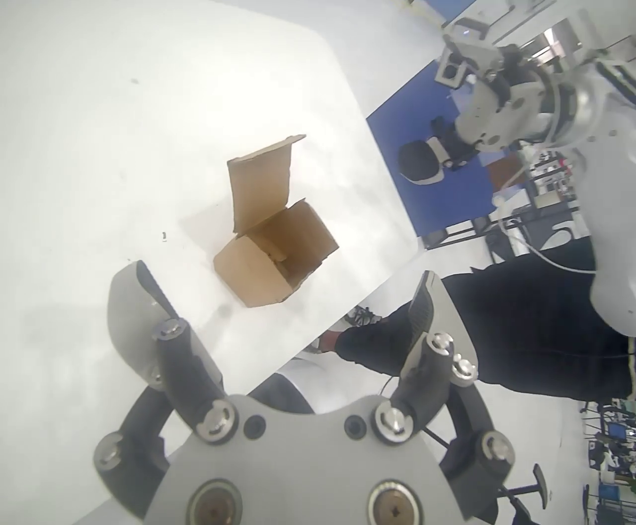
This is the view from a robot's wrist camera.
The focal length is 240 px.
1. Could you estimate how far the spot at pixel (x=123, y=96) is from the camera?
27.2 cm
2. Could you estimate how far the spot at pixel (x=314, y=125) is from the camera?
46.2 cm
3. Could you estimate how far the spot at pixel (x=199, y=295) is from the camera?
27.7 cm
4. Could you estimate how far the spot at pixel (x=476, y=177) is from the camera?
56.3 cm
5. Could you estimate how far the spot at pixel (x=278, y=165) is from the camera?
21.7 cm
